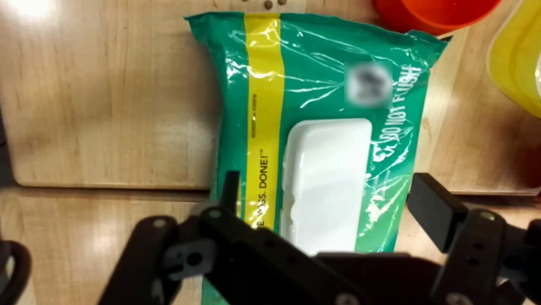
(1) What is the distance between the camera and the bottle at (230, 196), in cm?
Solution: I don't see a bottle.
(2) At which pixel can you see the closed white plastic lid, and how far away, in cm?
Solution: (327, 182), 21.0 cm
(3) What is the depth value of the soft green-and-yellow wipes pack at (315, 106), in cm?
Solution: 19.8 cm
